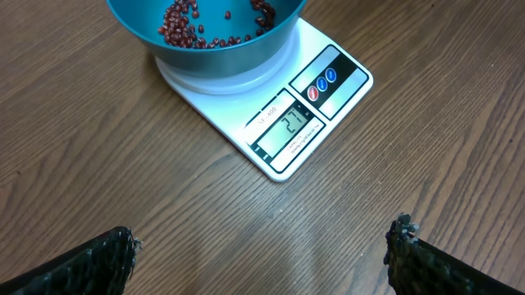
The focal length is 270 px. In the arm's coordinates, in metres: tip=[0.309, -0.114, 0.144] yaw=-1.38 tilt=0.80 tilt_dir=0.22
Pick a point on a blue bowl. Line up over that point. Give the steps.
Blue bowl: pixel (219, 61)
Where the gripper would land: (266, 242)
Gap right in the image ≈ -0.035 m
Gap up in the image ≈ 0.129 m
Image right, in the arm's axes = (cos(yaw), sin(yaw)) = (cos(-1.38), sin(-1.38)) = (0.190, -0.982)
Image up, in the arm's axes = (-sin(yaw), cos(yaw)) = (0.982, 0.190)
Move = gap right × image right + gap up × image up = -0.035 × (0.190, -0.982) + 0.129 × (0.982, 0.190) = (0.120, 0.059) m
New position = tip + move = (0.309, -0.114) + (0.120, 0.059) = (0.429, -0.055) m
Length of the move = √(0.120² + 0.059²) = 0.134 m
Lined up before the move (within 0.02 m)? 0.134 ≥ 0.02, so no
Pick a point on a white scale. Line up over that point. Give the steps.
White scale: pixel (276, 106)
Where the gripper would land: (266, 242)
Gap right in the image ≈ 0.009 m
Gap up in the image ≈ 0.125 m
Image right, in the arm's axes = (cos(yaw), sin(yaw)) = (cos(-1.38), sin(-1.38)) = (0.190, -0.982)
Image up, in the arm's axes = (-sin(yaw), cos(yaw)) = (0.982, 0.190)
Move = gap right × image right + gap up × image up = 0.009 × (0.190, -0.982) + 0.125 × (0.982, 0.190) = (0.124, 0.015) m
New position = tip + move = (0.309, -0.114) + (0.124, 0.015) = (0.433, -0.099) m
Length of the move = √(0.124² + 0.015²) = 0.125 m
Lined up before the move (within 0.02 m)? 0.125 ≥ 0.02, so no
